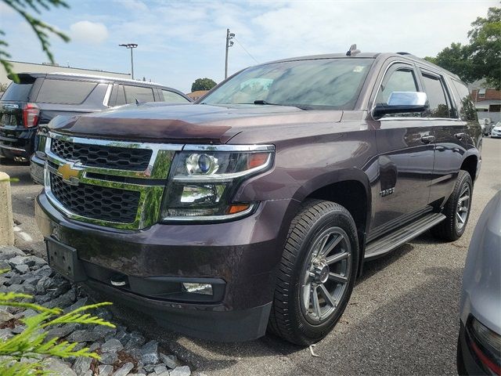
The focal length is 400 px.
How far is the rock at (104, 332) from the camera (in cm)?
250.4
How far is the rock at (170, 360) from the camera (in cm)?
226.6
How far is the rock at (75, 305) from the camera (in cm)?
280.3
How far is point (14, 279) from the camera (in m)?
3.140
